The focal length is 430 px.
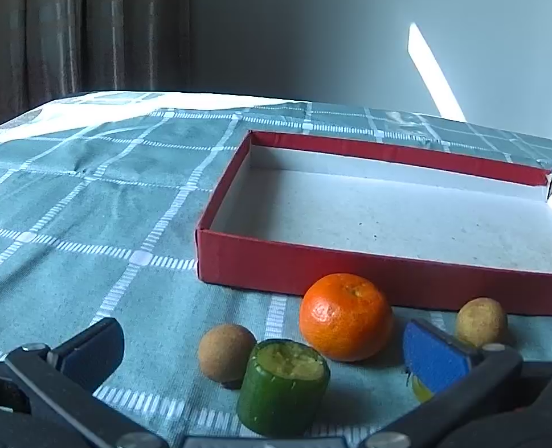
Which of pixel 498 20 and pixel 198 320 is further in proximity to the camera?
pixel 498 20

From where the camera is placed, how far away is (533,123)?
976 mm

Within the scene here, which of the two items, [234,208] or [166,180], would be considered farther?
[166,180]

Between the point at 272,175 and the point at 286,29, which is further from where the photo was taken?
the point at 286,29

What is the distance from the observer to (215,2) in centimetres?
116.1

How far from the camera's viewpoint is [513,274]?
0.20m

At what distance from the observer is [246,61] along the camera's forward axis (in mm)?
1218

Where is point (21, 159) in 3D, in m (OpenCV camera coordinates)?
(-0.257, -0.066, 0.372)

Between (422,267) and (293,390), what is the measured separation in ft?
0.32

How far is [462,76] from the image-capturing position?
1014mm

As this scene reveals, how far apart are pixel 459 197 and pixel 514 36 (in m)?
0.86

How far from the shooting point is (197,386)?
0.548 feet

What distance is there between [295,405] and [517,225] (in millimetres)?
272

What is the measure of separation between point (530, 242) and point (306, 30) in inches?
39.42

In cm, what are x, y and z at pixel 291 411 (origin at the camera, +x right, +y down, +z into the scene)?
(0.6, 6.9, 14.5)

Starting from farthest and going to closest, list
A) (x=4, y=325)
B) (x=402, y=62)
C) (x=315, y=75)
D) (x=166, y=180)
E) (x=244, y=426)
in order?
(x=315, y=75) > (x=402, y=62) > (x=166, y=180) > (x=4, y=325) > (x=244, y=426)

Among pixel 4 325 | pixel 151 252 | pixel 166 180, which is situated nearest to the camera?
pixel 4 325

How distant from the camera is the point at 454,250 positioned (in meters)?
0.28

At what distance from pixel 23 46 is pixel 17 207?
0.64 metres

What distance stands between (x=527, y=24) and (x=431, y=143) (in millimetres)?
729

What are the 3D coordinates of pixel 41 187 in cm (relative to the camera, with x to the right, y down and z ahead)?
(-19.6, -3.0, 31.7)

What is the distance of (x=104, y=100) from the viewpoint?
1.961 ft

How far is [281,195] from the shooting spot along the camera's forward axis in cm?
33.0
